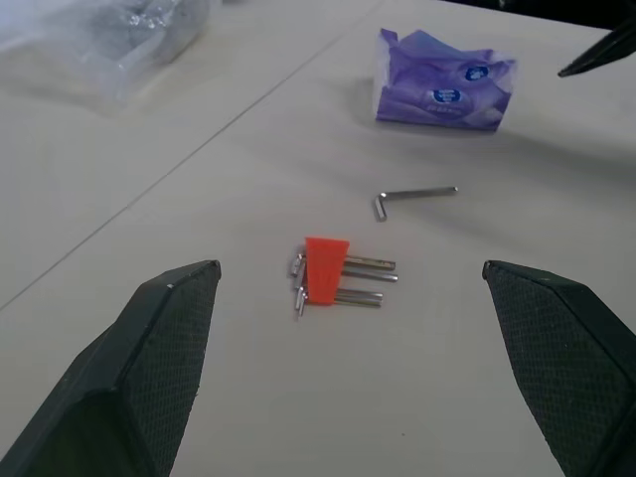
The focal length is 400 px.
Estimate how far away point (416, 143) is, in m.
0.36
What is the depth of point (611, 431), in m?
0.06
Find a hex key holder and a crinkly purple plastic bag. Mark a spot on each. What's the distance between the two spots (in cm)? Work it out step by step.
Hex key holder: pixel (440, 191), depth ≈ 31.5 cm
Crinkly purple plastic bag: pixel (429, 81), depth ≈ 36.4 cm
Gap across the image ≈ 10.9 cm
Depth gap = 36.4 - 31.5 = 4.9 cm
Distance = √(gap across the image² + depth gap²) = √(10.9² + 4.9²) = 12.0 cm
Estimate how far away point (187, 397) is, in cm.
7.9
